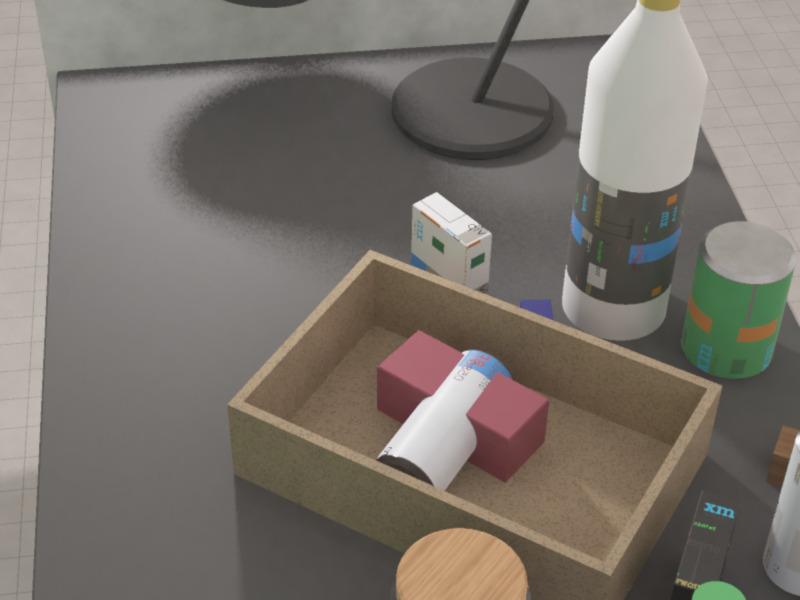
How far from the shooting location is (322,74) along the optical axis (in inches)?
60.16

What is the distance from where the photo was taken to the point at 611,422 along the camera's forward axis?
1170 millimetres

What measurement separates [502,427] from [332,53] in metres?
0.594

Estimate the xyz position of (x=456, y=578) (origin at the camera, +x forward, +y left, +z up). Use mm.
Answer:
(929, -35, -172)

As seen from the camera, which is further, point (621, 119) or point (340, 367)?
point (340, 367)

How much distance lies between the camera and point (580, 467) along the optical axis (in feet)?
3.725

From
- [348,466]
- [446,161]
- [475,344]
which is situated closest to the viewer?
[348,466]

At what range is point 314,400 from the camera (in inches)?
46.60

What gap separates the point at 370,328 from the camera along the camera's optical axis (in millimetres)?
1246

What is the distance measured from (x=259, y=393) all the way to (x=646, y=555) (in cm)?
30.2

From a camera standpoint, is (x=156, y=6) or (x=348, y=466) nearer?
(x=348, y=466)

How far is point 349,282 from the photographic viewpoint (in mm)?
1179

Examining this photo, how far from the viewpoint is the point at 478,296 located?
3.836 ft

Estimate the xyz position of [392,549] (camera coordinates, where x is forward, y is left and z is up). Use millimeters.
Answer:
(1079, 5, -179)

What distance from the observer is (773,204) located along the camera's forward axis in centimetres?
235.4

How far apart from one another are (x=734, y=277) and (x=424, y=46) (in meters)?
0.545

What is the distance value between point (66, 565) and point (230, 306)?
289 mm
